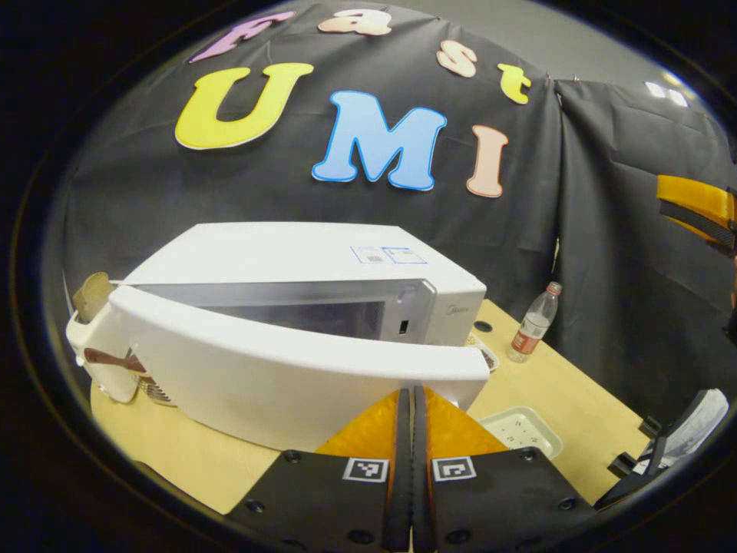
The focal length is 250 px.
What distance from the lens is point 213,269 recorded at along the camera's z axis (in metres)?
0.230

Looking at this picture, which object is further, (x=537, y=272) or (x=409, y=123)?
(x=537, y=272)

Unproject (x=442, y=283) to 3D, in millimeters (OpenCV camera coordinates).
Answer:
(85, 9, 273)

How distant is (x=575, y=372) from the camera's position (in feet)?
1.470

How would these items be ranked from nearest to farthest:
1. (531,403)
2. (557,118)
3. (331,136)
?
(531,403), (331,136), (557,118)

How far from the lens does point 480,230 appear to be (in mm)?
813

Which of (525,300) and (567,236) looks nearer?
(567,236)

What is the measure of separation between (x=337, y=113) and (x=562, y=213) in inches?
36.67

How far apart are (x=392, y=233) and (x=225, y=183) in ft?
1.449

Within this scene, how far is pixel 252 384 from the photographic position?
0.135m

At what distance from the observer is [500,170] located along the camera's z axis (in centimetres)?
73.2

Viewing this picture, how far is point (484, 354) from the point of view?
1.731 ft

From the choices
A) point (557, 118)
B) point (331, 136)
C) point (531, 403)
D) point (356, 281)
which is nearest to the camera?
point (356, 281)

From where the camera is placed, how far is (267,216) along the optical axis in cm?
57.6

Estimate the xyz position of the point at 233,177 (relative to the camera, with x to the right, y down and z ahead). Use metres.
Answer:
(-0.344, -0.272, 0.494)

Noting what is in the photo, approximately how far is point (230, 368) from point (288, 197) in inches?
21.41

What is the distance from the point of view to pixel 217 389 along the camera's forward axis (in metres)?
0.141

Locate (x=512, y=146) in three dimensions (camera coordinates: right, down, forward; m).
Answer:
(0.524, -0.584, 0.700)

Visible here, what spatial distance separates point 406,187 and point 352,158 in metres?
0.186

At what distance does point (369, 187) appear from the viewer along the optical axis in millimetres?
634

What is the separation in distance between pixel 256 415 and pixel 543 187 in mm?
1159

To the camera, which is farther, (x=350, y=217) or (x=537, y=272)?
(x=537, y=272)

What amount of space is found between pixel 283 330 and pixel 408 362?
0.079 m
